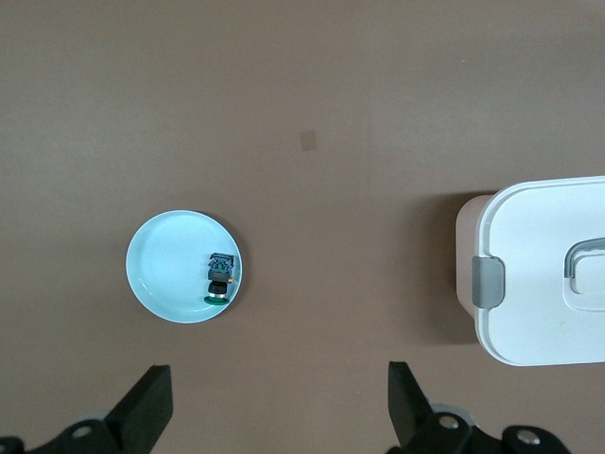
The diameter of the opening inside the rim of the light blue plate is 0.167m.
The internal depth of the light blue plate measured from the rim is 0.016m.
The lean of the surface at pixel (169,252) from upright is 90 degrees.
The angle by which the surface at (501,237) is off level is 1 degree.
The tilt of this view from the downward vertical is 7 degrees.
